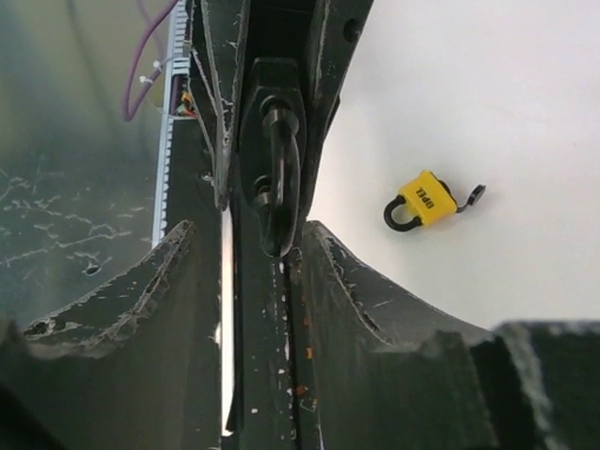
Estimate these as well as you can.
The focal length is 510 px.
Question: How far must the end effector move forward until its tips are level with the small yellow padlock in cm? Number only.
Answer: 20.6

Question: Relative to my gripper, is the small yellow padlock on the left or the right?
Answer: right

